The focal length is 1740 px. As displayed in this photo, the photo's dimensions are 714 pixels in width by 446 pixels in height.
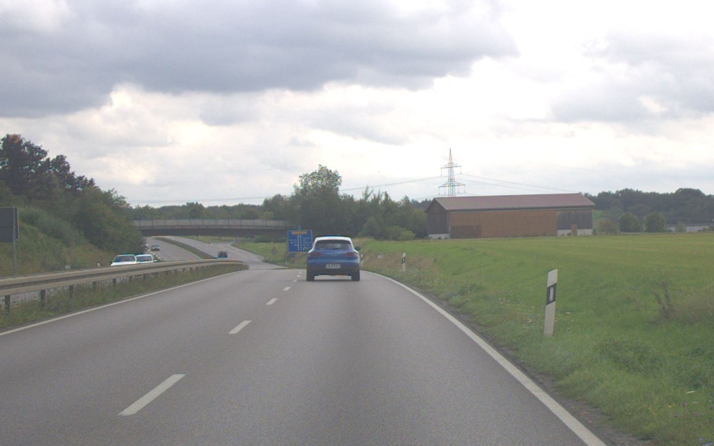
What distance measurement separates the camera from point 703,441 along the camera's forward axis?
483 inches

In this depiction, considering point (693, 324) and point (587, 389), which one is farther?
point (693, 324)

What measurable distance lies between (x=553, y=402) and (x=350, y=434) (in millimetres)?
2894

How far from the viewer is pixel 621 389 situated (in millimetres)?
15480

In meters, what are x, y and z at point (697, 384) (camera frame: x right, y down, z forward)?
(3.02, 1.42, 15.36)

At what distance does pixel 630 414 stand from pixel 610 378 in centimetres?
220

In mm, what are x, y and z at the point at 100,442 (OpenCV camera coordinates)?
(-1853, 1574, 12604)

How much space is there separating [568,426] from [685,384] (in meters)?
2.57

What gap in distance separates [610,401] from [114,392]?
476 cm

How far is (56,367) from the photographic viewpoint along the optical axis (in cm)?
1994

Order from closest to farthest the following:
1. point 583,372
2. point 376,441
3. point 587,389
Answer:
point 376,441 → point 587,389 → point 583,372

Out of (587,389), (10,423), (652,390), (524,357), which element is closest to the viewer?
(10,423)

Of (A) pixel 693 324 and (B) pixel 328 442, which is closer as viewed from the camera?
(B) pixel 328 442

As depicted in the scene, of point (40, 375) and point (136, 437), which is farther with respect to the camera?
point (40, 375)

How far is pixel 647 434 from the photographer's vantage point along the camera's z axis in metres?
13.2

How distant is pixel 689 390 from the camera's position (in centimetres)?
1519

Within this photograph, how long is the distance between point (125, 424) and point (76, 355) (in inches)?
325

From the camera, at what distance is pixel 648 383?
15832 millimetres

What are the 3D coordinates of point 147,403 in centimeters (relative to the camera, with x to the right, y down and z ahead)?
(-185, 158, 1538)

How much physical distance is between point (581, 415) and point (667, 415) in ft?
3.11

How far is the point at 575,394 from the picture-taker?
53.9 feet

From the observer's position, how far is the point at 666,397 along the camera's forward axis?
14.7 m

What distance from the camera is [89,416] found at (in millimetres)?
14527
